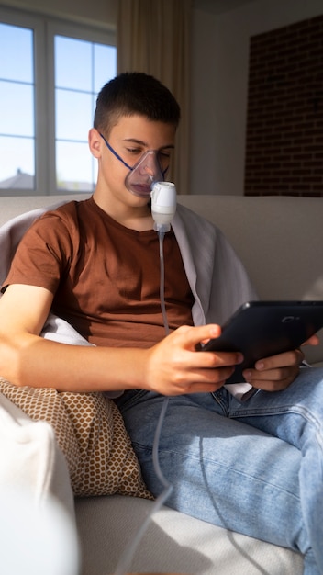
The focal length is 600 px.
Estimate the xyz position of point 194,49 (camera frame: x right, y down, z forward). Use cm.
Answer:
(34, -241, 610)

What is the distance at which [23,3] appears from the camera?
16.2ft

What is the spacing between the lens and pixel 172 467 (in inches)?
41.2

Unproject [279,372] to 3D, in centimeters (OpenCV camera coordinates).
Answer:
(21, 15, 105)

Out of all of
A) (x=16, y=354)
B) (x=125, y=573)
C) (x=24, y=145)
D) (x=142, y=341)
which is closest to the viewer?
(x=125, y=573)

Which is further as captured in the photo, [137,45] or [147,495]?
[137,45]

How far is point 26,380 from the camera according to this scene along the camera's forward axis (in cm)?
103

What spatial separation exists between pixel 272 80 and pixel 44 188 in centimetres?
239

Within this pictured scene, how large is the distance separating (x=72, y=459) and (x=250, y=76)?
5.66 meters

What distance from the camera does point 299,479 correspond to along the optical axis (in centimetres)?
91

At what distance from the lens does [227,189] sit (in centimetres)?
630

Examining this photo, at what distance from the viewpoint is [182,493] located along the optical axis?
1.03 metres

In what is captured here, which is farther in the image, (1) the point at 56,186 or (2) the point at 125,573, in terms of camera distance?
(1) the point at 56,186

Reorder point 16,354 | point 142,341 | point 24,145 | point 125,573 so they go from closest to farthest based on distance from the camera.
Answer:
point 125,573 < point 16,354 < point 142,341 < point 24,145

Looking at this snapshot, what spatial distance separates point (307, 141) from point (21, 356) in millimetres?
4892

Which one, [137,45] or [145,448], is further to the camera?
[137,45]

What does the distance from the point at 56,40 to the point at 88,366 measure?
4.97 metres

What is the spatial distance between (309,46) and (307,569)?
5.24 m

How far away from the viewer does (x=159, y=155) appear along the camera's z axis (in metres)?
1.34

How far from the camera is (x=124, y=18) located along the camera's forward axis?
5.41 meters

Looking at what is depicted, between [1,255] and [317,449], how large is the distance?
2.55 ft

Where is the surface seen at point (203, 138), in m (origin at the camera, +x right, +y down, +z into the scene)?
(0.44, -1.57, 6.32)

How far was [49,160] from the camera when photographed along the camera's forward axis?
17.7 feet
